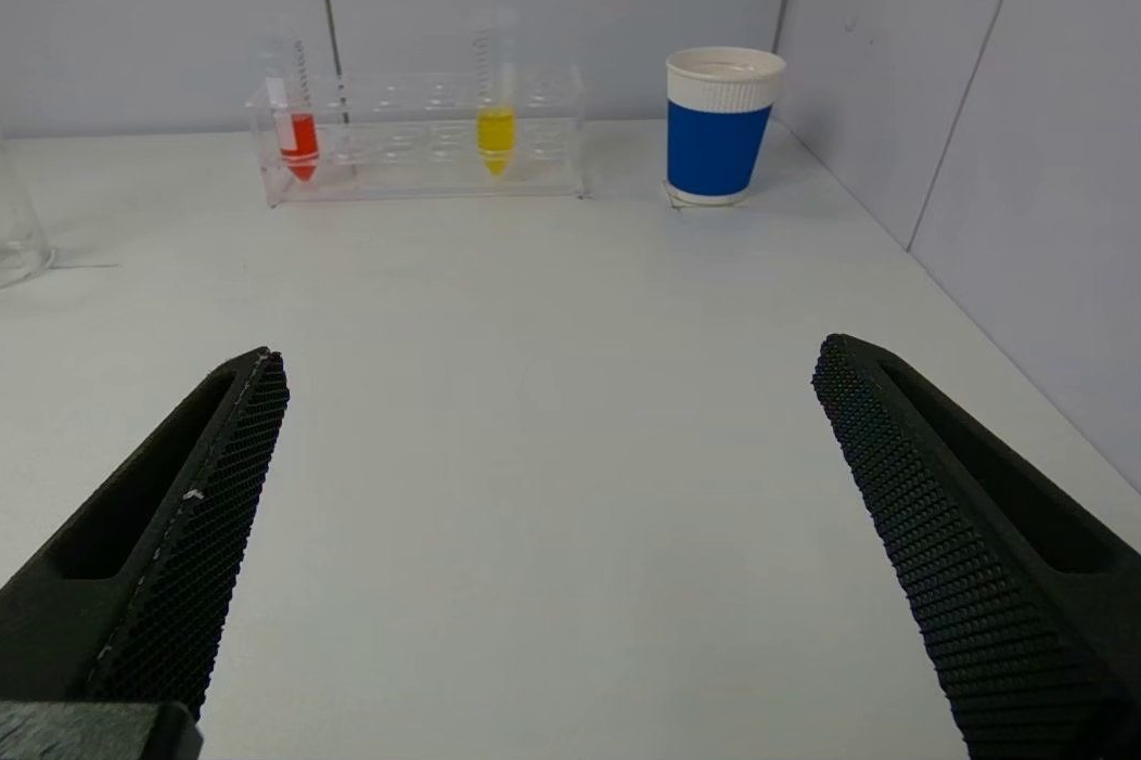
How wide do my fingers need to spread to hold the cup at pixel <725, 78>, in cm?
6.3

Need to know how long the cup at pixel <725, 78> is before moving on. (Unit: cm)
10.9

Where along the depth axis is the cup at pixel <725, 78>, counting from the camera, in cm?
43.9

